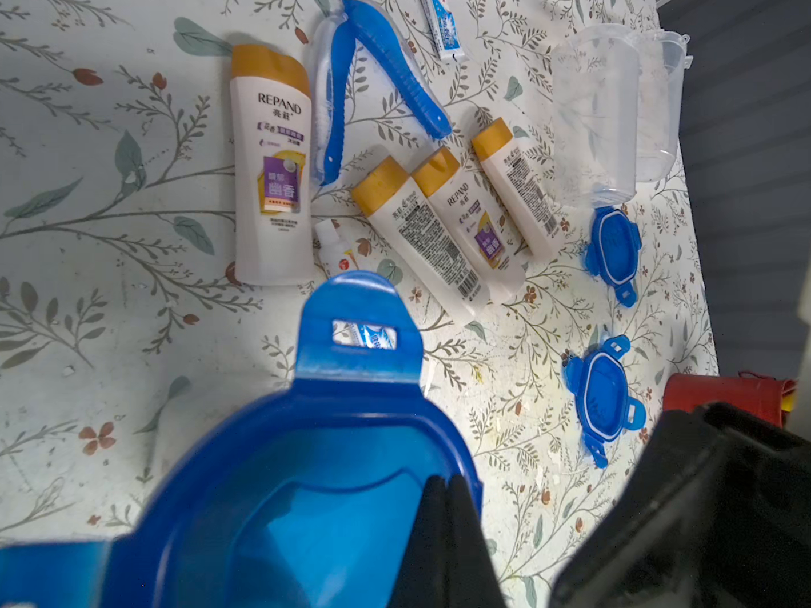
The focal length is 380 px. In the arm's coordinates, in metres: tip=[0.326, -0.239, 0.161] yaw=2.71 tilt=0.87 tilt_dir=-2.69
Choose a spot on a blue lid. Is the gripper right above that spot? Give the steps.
Blue lid: pixel (596, 382)
Spot straight below the gripper: (278, 411)
Offset right in the picture ≈ 0.309 m
Offset up in the picture ≈ -0.002 m
Picture right, in the arm's axes = (cos(yaw), sin(yaw)) = (cos(2.71), sin(2.71)) = (-0.908, 0.418)
Picture up, in the arm's axes = (-sin(yaw), cos(yaw)) = (-0.418, -0.908)
Move = offset right · picture right + offset up · picture up = 0.309 · (-0.908, 0.418) + (-0.002) · (-0.418, -0.908) = (-0.280, 0.131) m
New position = tip + move = (0.326, -0.239) + (-0.280, 0.131) = (0.046, -0.108) m
Distance to move = √((-0.280)² + 0.131²) = 0.309 m
Lined up (within 0.02 m)? 0.309 ≥ 0.02, so no
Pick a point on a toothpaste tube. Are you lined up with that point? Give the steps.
Toothpaste tube: pixel (444, 24)
Spot straight below the gripper: (278, 411)
Offset right in the picture ≈ 0.103 m
Offset up in the picture ≈ 0.268 m
Picture right, in the arm's axes = (cos(yaw), sin(yaw)) = (cos(2.71), sin(2.71)) = (-0.908, 0.418)
Picture up, in the arm's axes = (-sin(yaw), cos(yaw)) = (-0.418, -0.908)
Move = offset right · picture right + offset up · picture up = 0.103 · (-0.908, 0.418) + 0.268 · (-0.418, -0.908) = (-0.206, -0.200) m
New position = tip + move = (0.326, -0.239) + (-0.206, -0.200) = (0.120, -0.439) m
Distance to move = √((-0.206)² + (-0.200)²) = 0.287 m
Lined up (within 0.02 m)? 0.287 ≥ 0.02, so no
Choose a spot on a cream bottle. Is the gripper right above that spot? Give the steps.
Cream bottle: pixel (505, 163)
Spot straight below the gripper: (278, 411)
Offset right in the picture ≈ 0.158 m
Offset up in the picture ≈ 0.170 m
Picture right, in the arm's axes = (cos(yaw), sin(yaw)) = (cos(2.71), sin(2.71)) = (-0.908, 0.418)
Picture up, in the arm's axes = (-sin(yaw), cos(yaw)) = (-0.418, -0.908)
Move = offset right · picture right + offset up · picture up = 0.158 · (-0.908, 0.418) + 0.170 · (-0.418, -0.908) = (-0.215, -0.088) m
New position = tip + move = (0.326, -0.239) + (-0.215, -0.088) = (0.111, -0.327) m
Distance to move = √((-0.215)² + (-0.088)²) = 0.232 m
Lined up (within 0.02 m)? 0.232 ≥ 0.02, so no
